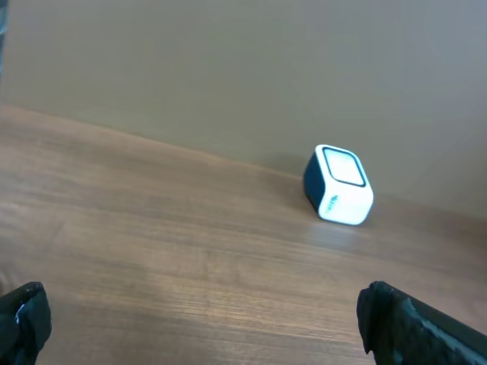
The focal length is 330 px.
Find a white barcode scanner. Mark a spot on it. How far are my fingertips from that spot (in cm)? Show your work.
Where the fingertips would meet: pixel (205, 299), depth ≈ 9.5 cm
White barcode scanner: pixel (335, 180), depth ≈ 52.7 cm
Ahead = object depth − fingertip depth = 52.7 − 9.5 = 43.2 cm
Right of the fingertips ≈ 20.4 cm
Down from the fingertips ≈ -3.7 cm
Total distance = √(ahead² + right² + down²) = √(43.2² + 20.4² + (-3.7)²) = 47.9 cm
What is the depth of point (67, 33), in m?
0.526
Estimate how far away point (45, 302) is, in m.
0.095
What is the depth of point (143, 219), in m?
0.409
